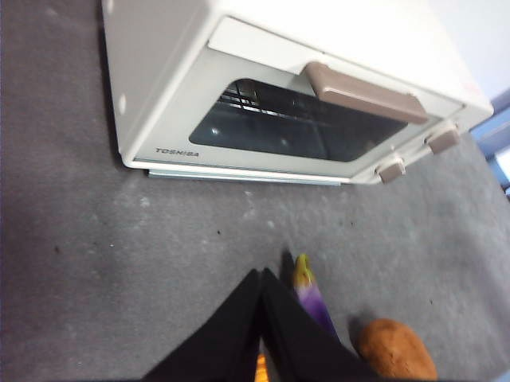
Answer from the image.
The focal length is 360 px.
Compared with the fingertips, the eggplant at [315, 298] sits off to the side by 5.2cm to the right.
The approach depth from the fingertips to the eggplant at [315, 298] is about 19.1cm.
In the eye-in-hand camera, the up/down gap between the gripper's aim and the eggplant at [315, 298] is 15.2cm down.
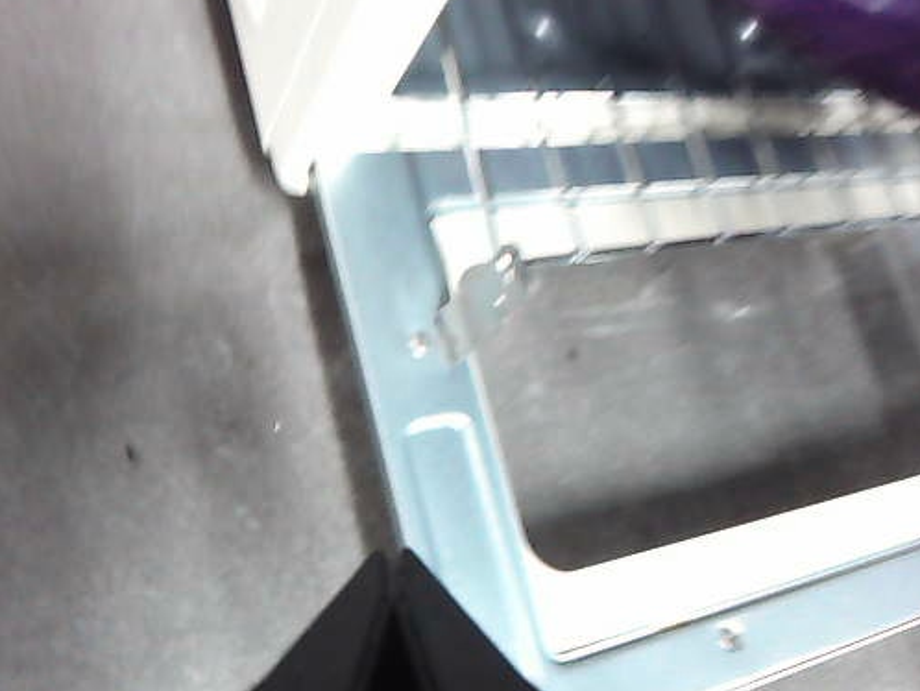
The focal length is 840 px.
Compared with the fingertips, the eggplant at [843, 2] sits off to the side by 13.4cm to the right.
The approach depth from the fingertips to the eggplant at [843, 2] is about 17.1cm.
In the eye-in-hand camera, the up/down gap between the gripper's aim and the eggplant at [843, 2] is 8.6cm up.
